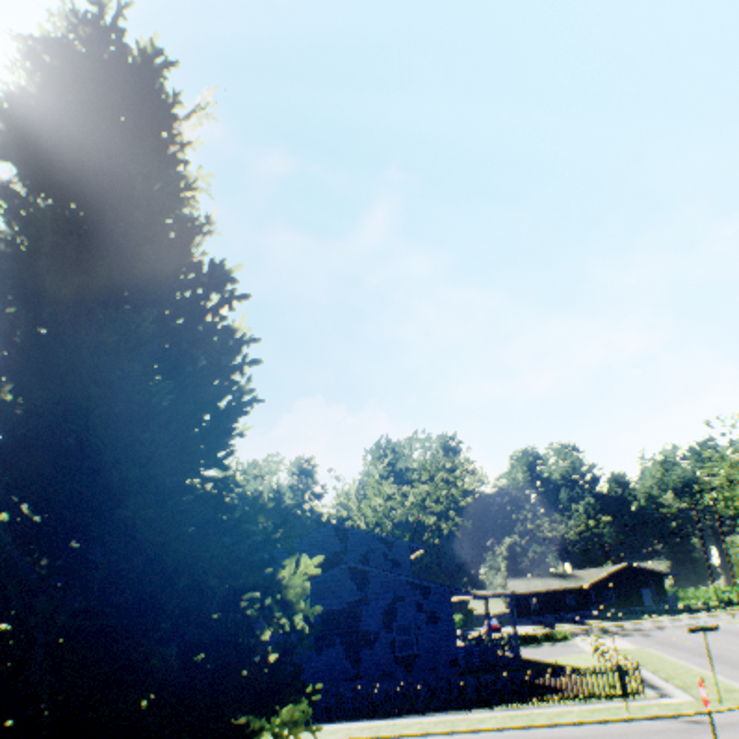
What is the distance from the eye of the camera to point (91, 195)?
1028 cm

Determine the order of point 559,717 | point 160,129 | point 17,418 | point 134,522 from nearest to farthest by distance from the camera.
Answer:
point 134,522 → point 17,418 → point 160,129 → point 559,717

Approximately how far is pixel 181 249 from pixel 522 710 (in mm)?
19612

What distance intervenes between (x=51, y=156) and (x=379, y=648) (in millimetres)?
25590

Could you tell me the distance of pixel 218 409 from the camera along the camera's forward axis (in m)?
10.2

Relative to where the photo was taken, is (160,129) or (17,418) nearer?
(17,418)

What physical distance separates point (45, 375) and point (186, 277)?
10.8ft

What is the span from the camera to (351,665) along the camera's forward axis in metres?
27.6

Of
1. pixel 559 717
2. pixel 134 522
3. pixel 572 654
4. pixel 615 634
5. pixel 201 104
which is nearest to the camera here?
pixel 134 522

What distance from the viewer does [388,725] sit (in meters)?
20.4

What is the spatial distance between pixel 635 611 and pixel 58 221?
6948cm

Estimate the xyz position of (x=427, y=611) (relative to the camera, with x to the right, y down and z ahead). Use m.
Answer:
(2.95, 12.43, 28.97)

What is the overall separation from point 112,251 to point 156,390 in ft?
11.7

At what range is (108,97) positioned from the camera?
11.9m

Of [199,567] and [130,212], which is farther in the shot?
[130,212]

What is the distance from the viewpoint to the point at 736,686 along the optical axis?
20.3m

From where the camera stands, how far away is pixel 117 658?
710cm

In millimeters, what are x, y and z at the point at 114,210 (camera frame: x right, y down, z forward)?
(-4251, -2567, 10419)

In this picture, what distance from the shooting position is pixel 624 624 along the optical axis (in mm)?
59141

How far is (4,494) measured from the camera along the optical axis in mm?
7966

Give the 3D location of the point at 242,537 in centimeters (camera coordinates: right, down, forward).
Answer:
(-196, 263, 900)

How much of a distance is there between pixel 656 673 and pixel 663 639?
17.6 metres

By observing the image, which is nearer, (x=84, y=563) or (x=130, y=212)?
(x=84, y=563)
